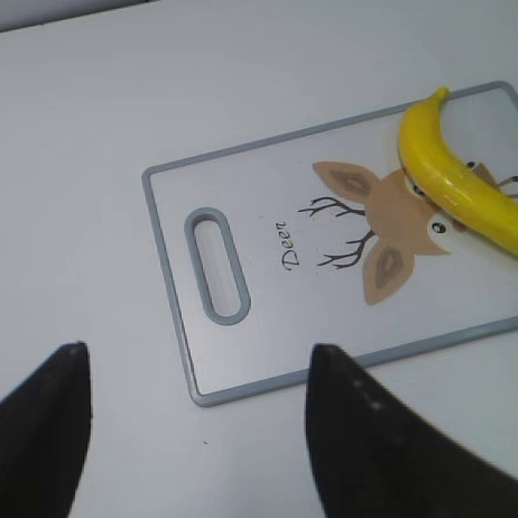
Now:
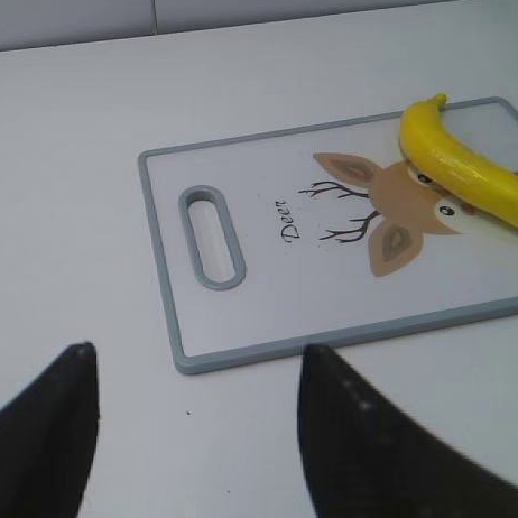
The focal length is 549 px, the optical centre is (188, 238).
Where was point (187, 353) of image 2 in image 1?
[202, 391]
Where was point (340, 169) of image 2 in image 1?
[339, 182]
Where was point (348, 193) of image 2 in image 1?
[345, 210]
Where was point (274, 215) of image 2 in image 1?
[275, 239]
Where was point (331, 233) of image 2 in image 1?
[328, 258]
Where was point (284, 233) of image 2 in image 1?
[284, 260]
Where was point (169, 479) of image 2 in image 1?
[194, 503]
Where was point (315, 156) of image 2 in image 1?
[315, 166]
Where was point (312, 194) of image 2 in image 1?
[311, 213]
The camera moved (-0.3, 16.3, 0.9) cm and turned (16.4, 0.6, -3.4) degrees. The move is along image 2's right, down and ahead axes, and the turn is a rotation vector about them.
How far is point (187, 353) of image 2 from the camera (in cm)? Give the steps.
In image 1: (202, 391)
Lens distortion: small
Corrected for the turn = (202, 391) rotated by (-16.4, -0.6, 3.4) degrees = (182, 581)
Disparity in y = 581 - 353 = 228 px
Pixels from centre = 581 - 238 = 343 px
Depth = (focal length * move down - pixels from centre * move ahead) / disparity = (549 * 16.3 - 343 * 0.9) / 228 = (8948.7 - 308.7) / 228 = 8640 / 228 = 37.9 cm
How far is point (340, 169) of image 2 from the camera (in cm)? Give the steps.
In image 1: (339, 182)
Lens distortion: small
Corrected for the turn = (339, 182) rotated by (-16.4, -0.6, 3.4) degrees = (333, 349)
Disparity in y = 349 - 169 = 180 px
Pixels from centre = 349 - 238 = 111 px
Depth = (focal length * move down - pixels from centre * move ahead) / disparity = (549 * 16.3 - 111 * 0.9) / 180 = (8948.7 - 99.9) / 180 = 8848.8 / 180 = 49.2 cm
